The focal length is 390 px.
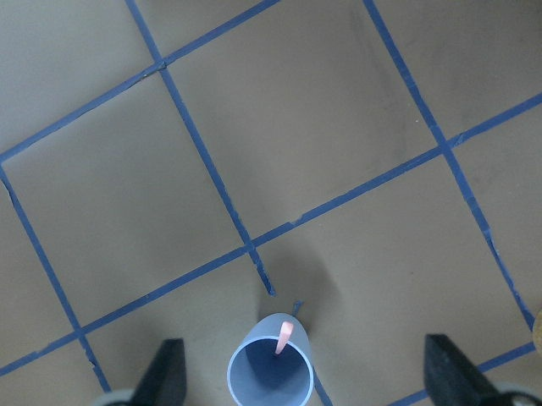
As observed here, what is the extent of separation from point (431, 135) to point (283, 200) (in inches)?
7.05

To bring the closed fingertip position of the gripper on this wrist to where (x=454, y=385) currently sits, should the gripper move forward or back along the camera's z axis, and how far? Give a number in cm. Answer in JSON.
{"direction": "back", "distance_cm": 3.8}

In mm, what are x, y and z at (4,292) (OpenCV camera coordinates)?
(-341, 116, 489)

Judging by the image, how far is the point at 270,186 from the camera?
45.2 centimetres

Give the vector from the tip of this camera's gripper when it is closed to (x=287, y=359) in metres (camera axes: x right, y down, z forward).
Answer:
(0.002, 0.121, 0.284)

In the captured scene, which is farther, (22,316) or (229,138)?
(22,316)

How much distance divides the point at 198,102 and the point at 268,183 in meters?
0.125

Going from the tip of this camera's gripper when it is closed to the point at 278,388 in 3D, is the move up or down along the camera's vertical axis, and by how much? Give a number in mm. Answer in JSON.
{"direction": "down", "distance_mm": 132}

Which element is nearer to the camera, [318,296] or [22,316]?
[318,296]

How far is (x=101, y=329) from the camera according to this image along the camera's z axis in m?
0.478

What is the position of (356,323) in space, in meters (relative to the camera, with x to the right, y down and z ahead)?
(0.091, 0.141, 0.446)

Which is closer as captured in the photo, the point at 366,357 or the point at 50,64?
the point at 366,357

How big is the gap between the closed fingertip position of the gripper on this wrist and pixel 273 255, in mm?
295

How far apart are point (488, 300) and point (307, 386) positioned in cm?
22.5

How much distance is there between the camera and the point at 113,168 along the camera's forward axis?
47.1cm

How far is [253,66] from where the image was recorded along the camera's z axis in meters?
0.450

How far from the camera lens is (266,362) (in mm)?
435

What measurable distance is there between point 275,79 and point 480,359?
39.0cm

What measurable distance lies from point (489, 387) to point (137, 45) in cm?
48.1

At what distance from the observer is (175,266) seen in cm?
46.6

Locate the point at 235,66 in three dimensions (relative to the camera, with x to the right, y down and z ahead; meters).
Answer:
(-0.046, -0.155, 0.452)

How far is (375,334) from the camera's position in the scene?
444 millimetres

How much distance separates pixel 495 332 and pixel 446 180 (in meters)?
0.177

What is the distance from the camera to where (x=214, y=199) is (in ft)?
1.505

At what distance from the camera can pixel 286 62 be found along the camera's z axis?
0.446 meters
